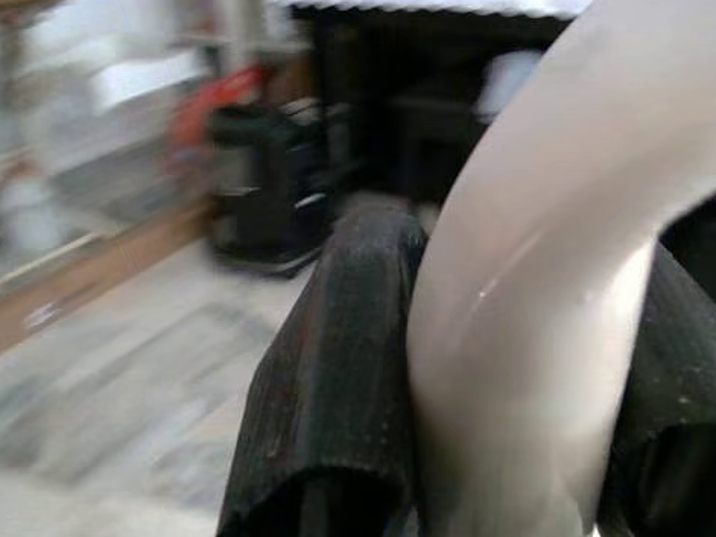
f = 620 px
How far would I have to move to get from the point at x=604, y=510 to the point at x=443, y=425 in a straight line?
a. 4.3 centimeters
b. 2.0 centimeters
Answer:
b
The point at x=715, y=82 is how far from the point at x=496, y=449?
a. 2.5 centimeters
b. 4.3 centimeters
c. 1.4 centimeters
Answer:
b
what is distance between the point at x=625, y=87 and the point at x=564, y=521
a. 6.9 centimeters
b. 4.7 centimeters
c. 10.3 centimeters
Answer:
b
Check whether the distance from the camera to the point at x=625, y=87 is below 3 centimeters.
a. No
b. Yes
Answer:
a
Depth of the point at x=564, y=521 from the viewer?
a. 6.3 centimeters
b. 27.1 centimeters
c. 13.1 centimeters
d. 3.0 centimeters
Answer:
a
Could you estimate how far the point at x=605, y=165 is from the camera?
a. 6.6 centimeters
b. 3.2 centimeters
Answer:
a
Please tell me the depth of the point at x=443, y=425 as seen from the camera.
a. 9.2 centimeters
b. 20.8 centimeters
c. 13.8 centimeters
d. 6.1 centimeters
Answer:
d
